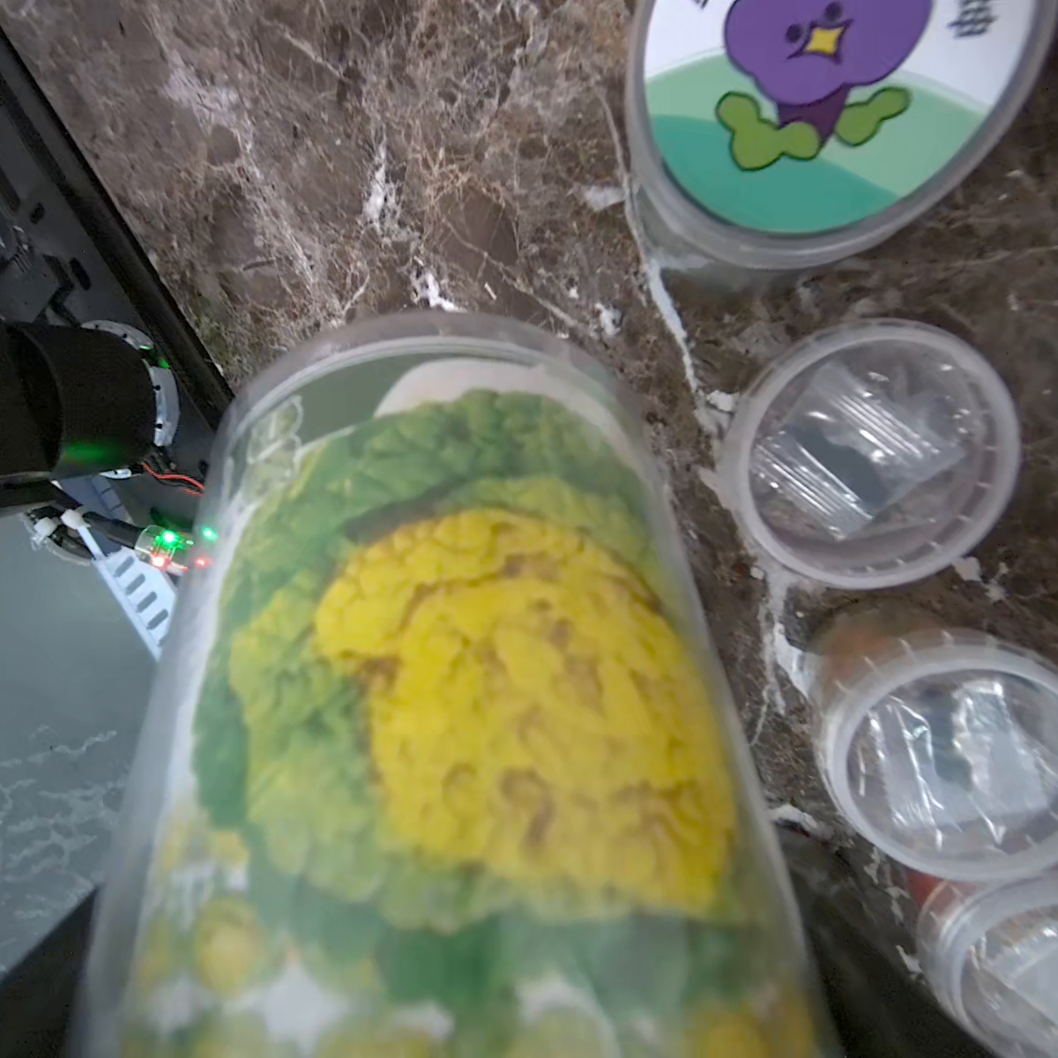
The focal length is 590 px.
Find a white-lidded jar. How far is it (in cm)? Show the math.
Pixel: (872, 446)
Edge pixels: (779, 360), (968, 549)
Apparent span = sqrt((968 - 779)^2 + (549 - 360)^2) = 267 px
Real span: about 6.8 cm
Depth = focal length * real span / apparent span = 590 * 6.8 / 267 = 15.0 cm
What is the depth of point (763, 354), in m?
0.218
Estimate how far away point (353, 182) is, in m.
0.251
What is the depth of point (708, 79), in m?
0.136
